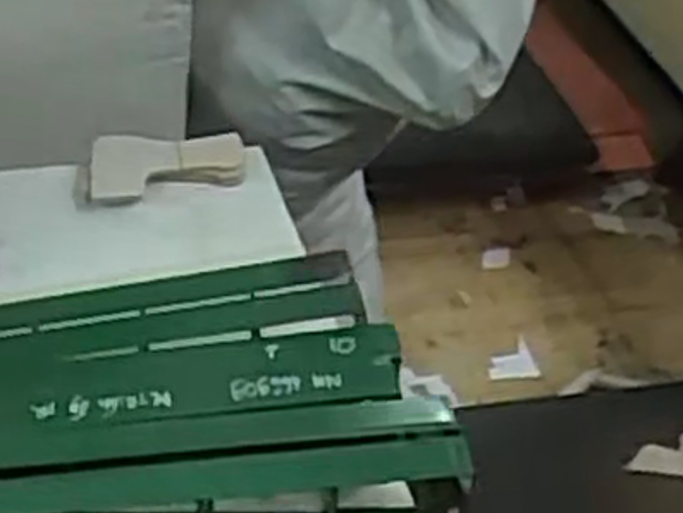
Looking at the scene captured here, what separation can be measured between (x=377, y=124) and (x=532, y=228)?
0.975 m

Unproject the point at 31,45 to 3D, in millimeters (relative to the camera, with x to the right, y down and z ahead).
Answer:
(-312, -214, 1174)

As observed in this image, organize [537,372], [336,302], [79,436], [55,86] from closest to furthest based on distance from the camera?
[79,436] → [336,302] → [55,86] → [537,372]

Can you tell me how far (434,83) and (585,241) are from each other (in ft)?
3.621

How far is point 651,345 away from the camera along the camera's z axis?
2088 mm

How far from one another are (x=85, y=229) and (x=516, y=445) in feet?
2.660

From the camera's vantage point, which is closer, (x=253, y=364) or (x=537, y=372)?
(x=253, y=364)

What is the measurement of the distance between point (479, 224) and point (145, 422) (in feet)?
4.972

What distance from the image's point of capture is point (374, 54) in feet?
4.097

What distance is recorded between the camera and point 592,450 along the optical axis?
1.742 meters

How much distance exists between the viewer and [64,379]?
84.9cm

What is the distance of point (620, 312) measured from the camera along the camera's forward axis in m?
2.240

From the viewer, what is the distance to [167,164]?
112.5 cm

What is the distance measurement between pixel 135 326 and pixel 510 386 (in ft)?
3.783

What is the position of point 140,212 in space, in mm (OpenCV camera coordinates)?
(-189, -41, 1111)

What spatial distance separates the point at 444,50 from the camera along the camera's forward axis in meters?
1.279

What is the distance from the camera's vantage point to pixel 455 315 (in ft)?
6.961

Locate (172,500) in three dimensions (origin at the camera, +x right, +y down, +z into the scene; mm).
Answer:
(-114, 164, 805)

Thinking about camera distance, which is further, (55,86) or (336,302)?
(55,86)

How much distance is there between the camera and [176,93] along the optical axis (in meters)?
1.312

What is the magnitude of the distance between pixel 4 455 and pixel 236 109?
624 mm

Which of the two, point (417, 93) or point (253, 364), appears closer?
point (253, 364)

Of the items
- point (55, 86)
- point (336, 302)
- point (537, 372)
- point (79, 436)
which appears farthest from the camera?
point (537, 372)
